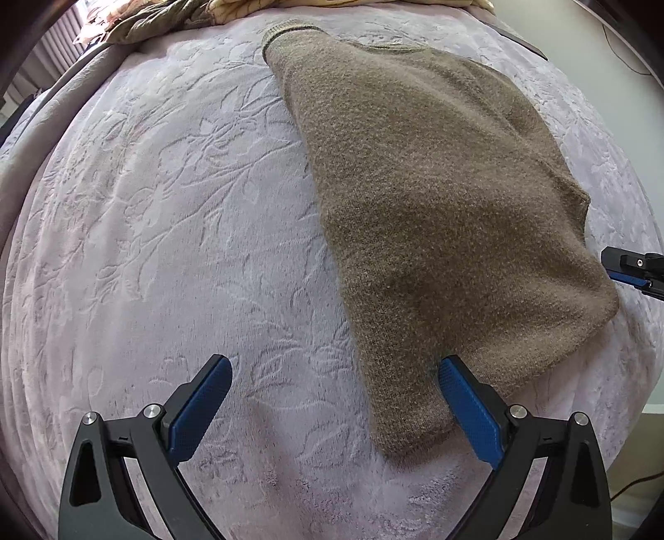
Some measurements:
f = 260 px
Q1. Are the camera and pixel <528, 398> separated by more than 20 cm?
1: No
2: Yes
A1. 1: No

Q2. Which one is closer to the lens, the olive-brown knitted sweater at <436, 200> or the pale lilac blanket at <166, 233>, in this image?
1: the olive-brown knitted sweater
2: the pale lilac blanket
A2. 1: the olive-brown knitted sweater

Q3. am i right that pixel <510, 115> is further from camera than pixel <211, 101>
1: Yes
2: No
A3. 2: No

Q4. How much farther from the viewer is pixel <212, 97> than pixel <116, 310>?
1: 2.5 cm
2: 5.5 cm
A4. 1: 2.5 cm

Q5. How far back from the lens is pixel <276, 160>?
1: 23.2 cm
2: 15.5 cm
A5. 2: 15.5 cm

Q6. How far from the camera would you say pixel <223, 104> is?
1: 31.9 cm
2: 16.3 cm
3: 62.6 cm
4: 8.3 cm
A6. 2: 16.3 cm

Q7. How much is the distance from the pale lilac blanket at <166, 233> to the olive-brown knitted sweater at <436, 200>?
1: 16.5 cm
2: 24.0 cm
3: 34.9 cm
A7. 1: 16.5 cm

